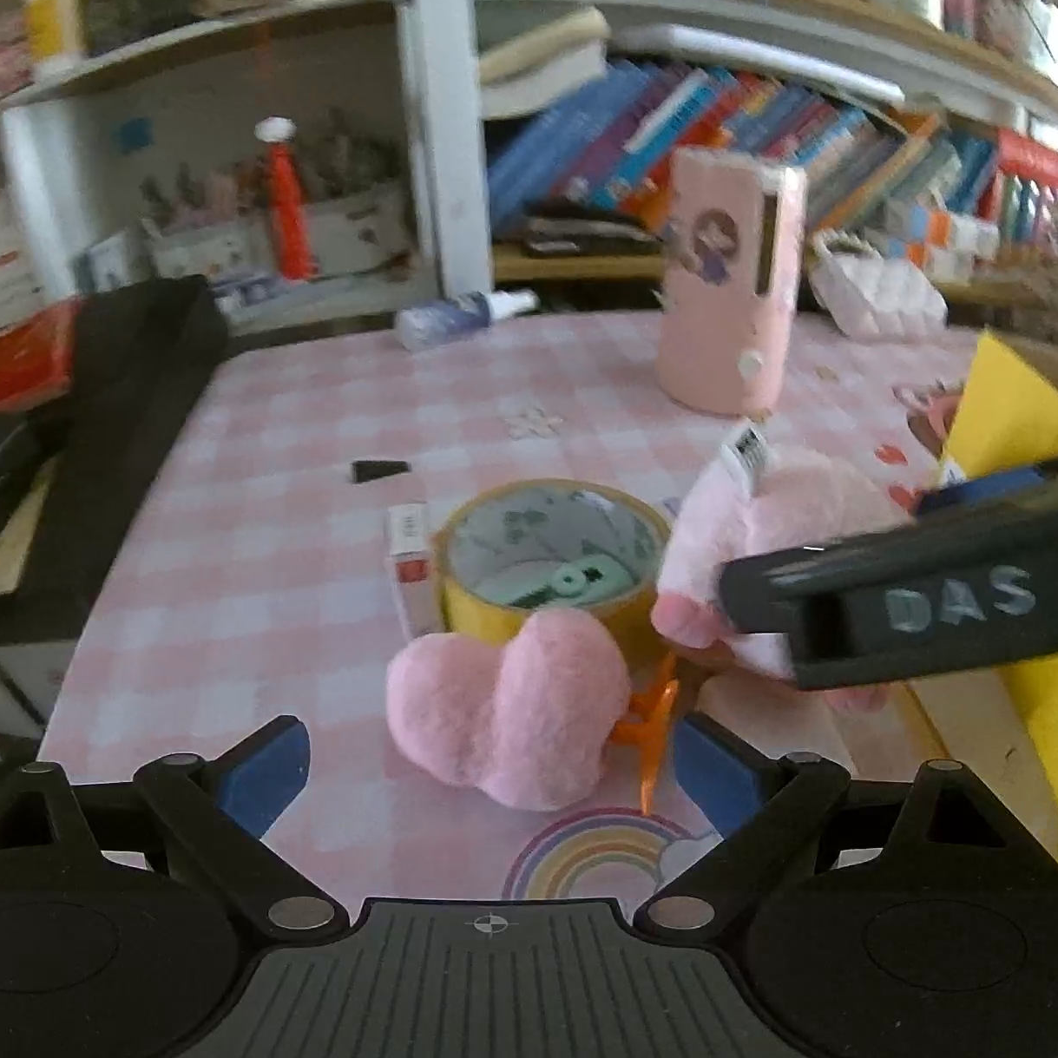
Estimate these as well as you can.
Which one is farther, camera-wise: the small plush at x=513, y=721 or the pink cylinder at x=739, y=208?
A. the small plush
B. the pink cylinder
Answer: B
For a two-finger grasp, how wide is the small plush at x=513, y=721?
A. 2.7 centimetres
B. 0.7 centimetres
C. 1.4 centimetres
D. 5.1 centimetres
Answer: D
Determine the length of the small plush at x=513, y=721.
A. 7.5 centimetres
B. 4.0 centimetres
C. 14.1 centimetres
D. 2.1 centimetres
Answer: A
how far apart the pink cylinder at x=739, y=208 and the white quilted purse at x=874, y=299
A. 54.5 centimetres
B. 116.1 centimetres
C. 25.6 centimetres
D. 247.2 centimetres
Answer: C
